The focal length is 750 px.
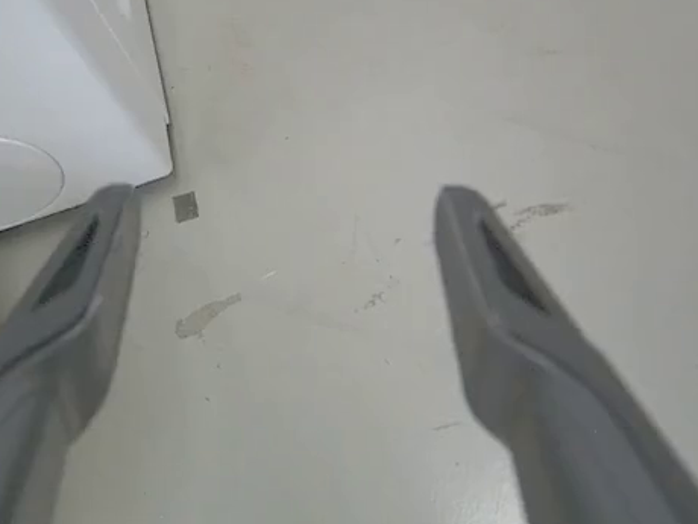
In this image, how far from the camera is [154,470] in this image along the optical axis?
1.437ft

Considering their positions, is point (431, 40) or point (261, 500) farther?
point (431, 40)

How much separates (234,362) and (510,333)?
15.06 inches

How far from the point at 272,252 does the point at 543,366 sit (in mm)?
402

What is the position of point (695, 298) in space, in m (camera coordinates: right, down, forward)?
(0.190, 0.018, 0.438)

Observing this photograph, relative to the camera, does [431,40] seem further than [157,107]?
Yes

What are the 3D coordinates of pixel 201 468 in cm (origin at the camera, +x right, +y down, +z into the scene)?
(-8.6, 11.7, 43.6)

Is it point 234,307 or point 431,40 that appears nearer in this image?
point 234,307

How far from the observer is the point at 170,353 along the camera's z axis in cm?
46.2

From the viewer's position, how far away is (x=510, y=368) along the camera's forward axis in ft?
0.285

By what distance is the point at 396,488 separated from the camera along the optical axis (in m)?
0.420

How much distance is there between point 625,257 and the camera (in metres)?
0.451

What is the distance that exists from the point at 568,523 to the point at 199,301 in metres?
0.415

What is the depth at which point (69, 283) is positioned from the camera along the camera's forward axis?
0.089 m

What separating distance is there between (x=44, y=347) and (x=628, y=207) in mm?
435

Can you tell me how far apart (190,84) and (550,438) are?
49.8 centimetres

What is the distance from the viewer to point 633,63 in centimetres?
49.7

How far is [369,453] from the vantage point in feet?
1.406

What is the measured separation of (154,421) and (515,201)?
25.8 cm

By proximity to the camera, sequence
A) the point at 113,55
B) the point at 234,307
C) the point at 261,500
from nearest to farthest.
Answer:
the point at 113,55 → the point at 261,500 → the point at 234,307

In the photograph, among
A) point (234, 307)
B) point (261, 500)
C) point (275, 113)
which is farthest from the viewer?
point (275, 113)

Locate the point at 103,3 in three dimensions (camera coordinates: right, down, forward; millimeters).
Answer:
(-143, -150, 405)

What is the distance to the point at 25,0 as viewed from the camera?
30.1 cm
